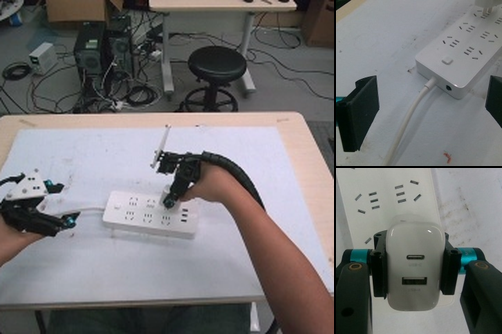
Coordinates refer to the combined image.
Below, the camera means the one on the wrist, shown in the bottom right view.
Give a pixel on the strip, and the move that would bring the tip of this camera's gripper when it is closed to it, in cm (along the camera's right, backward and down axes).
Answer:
(389, 199), offset (-2.0, -2.3, -5.4)

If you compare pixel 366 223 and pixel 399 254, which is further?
pixel 366 223

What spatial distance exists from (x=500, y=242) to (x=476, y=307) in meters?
0.119

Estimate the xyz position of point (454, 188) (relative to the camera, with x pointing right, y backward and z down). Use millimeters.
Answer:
(37, -164, -66)

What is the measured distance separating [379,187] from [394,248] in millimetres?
77

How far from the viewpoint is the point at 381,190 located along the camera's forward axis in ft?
0.441

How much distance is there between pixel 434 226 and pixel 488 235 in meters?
0.105

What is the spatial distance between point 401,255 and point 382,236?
0.024 meters

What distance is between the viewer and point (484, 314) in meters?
0.062

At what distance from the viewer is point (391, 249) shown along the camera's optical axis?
8.7 centimetres

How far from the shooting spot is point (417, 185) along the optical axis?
135 mm

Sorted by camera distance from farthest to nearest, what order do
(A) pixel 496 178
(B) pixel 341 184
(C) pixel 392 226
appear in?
(A) pixel 496 178 → (B) pixel 341 184 → (C) pixel 392 226

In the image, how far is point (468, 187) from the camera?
0.165 meters

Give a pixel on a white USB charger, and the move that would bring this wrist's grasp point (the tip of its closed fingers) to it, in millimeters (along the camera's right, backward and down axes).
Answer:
(413, 237), offset (4, 25, -14)

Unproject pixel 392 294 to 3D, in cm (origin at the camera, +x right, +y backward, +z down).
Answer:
(-1.7, -9.5, 2.8)

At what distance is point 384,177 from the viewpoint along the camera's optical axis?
133 millimetres

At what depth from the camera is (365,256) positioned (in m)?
0.086

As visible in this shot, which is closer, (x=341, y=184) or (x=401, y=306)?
(x=401, y=306)

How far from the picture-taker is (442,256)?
9.3 cm
